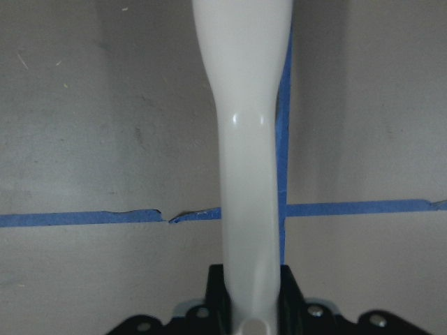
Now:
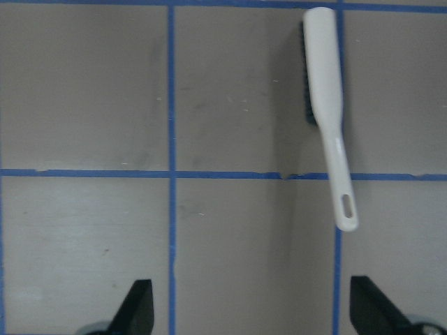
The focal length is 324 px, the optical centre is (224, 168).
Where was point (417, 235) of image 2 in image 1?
[421, 298]
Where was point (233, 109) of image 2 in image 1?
[35, 85]
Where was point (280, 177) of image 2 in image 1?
[159, 219]
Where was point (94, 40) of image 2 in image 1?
out of view
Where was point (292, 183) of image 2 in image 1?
[187, 228]
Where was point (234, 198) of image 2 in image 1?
[77, 257]
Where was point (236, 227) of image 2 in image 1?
[92, 301]
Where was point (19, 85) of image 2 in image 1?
out of view
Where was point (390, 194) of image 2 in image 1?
[380, 236]
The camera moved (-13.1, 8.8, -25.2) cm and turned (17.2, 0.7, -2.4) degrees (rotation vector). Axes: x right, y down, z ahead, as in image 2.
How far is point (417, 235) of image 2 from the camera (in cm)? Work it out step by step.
In image 1: (421, 298)
Lens distortion: small
Without the rotation = (421, 298) rotated by (-17.2, -0.7, 2.4) degrees = (445, 440)
Disparity in y = 440 - 235 = 205 px
Pixels from centre = 440 - 168 = 272 px
Depth = (focal length × move down - pixels from centre × move ahead) / disparity = (324 × 8.8 - 272 × (-25.2)) / 205 = (2851.2 - (-6854.4)) / 205 = 9705.6 / 205 = 47.3 cm
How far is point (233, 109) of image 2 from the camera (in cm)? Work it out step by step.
In image 1: (35, 85)
Lens distortion: small
Without the rotation = (35, 85) rotated by (-17.2, -0.7, 2.4) degrees = (38, 176)
Disparity in x = 38 - 233 = -195 px
Pixels from centre = 38 - 224 = -186 px
Depth = (focal length × move right - pixels from centre × move ahead) / disparity = (324 × (-13.1) - (-186) × (-25.2)) / (-195) = (-4244.4 - 4687.2) / (-195) = -8931.6 / (-195) = 45.8 cm
